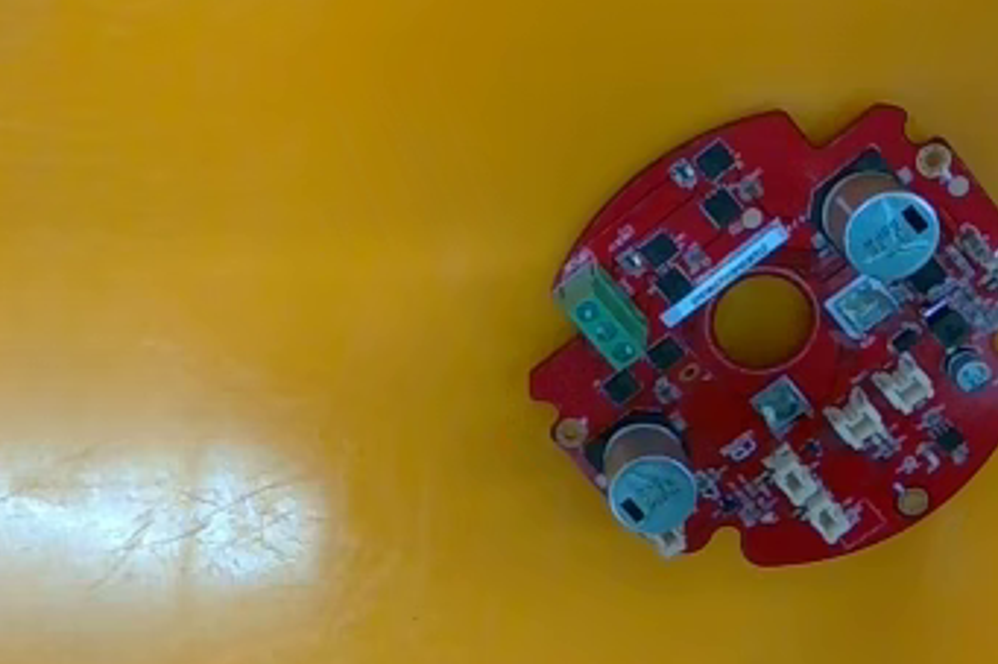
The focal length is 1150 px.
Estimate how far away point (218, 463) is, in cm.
23.1
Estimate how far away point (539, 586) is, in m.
0.247
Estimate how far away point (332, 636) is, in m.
0.249
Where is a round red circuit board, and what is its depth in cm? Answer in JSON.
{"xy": [782, 340], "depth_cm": 22.0}
